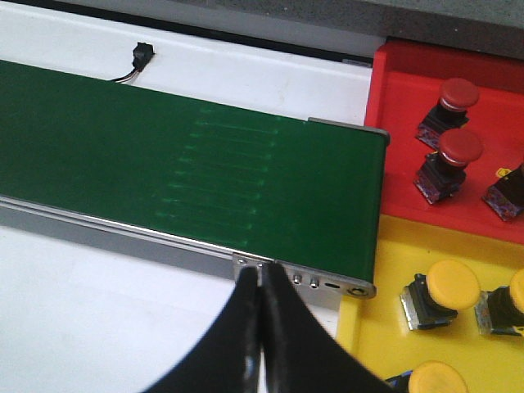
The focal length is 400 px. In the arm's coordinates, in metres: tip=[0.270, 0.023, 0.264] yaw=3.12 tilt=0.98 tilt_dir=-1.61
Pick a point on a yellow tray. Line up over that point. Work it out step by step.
Yellow tray: pixel (385, 328)
Where the gripper would land: below the image
Gap right in the image ≈ 0.106 m
Gap up in the image ≈ 0.062 m
Image right, in the arm's axes = (cos(yaw), sin(yaw)) = (cos(3.12), sin(3.12)) = (-1.000, 0.022)
Image up, in the arm's axes = (-sin(yaw), cos(yaw)) = (-0.022, -1.000)
Move = gap right × image right + gap up × image up = 0.106 × (-1.000, 0.022) + 0.062 × (-0.022, -1.000) = (-0.107, -0.060) m
Target = tip + move = (0.270, 0.023) + (-0.107, -0.060) = (0.163, -0.037) m
Distance to move = √((-0.107)² + (-0.060)²) = 0.123 m
Lined up to begin with (within 0.02 m)? 0.123 ≥ 0.02, so no
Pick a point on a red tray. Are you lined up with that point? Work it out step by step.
Red tray: pixel (401, 98)
Where the gripper would land: below the image
Gap right in the image ≈ 0.174 m
Gap up in the image ≈ 0.335 m
Image right, in the arm's axes = (cos(yaw), sin(yaw)) = (cos(3.12), sin(3.12)) = (-1.000, 0.022)
Image up, in the arm's axes = (-sin(yaw), cos(yaw)) = (-0.022, -1.000)
Move = gap right × image right + gap up × image up = 0.174 × (-1.000, 0.022) + 0.335 × (-0.022, -1.000) = (-0.181, -0.331) m
Target = tip + move = (0.270, 0.023) + (-0.181, -0.331) = (0.089, -0.308) m
Distance to move = √((-0.181)² + (-0.331)²) = 0.377 m
Lined up (within 0.02 m)? 0.377 ≥ 0.02, so no
